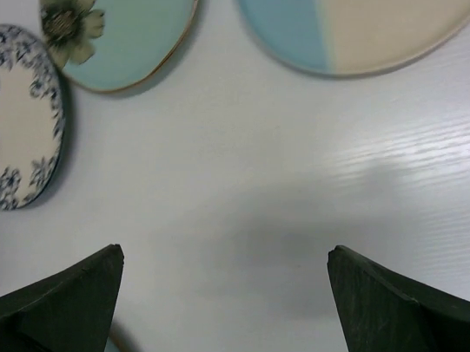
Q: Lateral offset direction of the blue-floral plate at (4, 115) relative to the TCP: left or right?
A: left
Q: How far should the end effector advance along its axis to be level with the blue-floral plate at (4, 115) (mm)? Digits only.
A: 280
